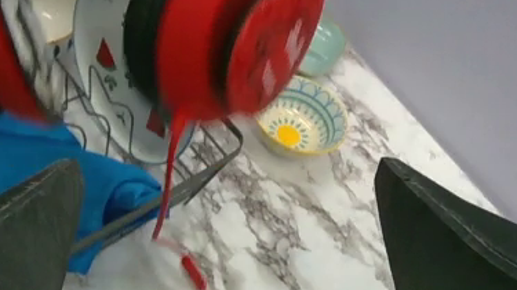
Q: I need the distance between the fingertips and the headphones seen at (219, 28). Answer in inches.
A: Approximately 3.0 in
